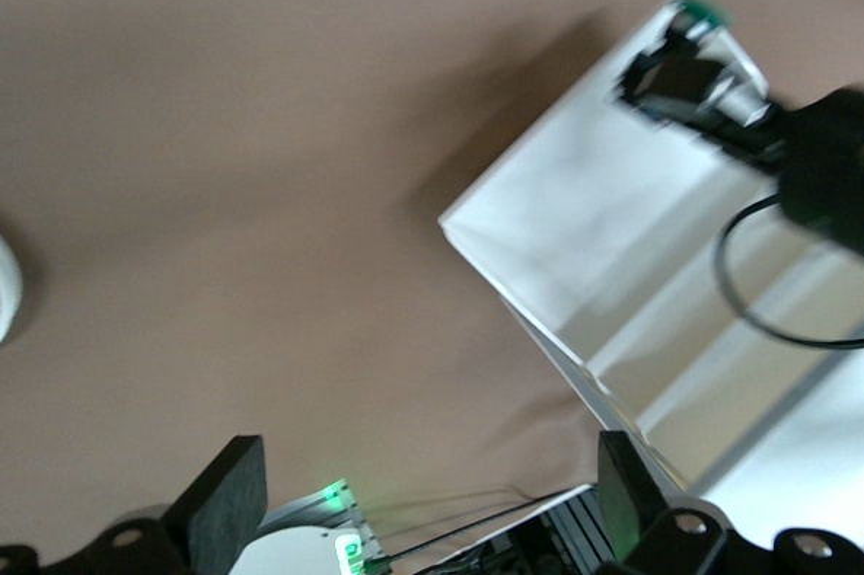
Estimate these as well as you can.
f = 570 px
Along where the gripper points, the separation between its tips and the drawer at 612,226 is 13.9 inches.
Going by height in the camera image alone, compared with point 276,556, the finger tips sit higher.
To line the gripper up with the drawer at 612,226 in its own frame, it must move 1.4 inches up.
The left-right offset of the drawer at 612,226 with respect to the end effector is 5.5 inches to the right.
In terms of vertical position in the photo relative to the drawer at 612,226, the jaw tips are further down.
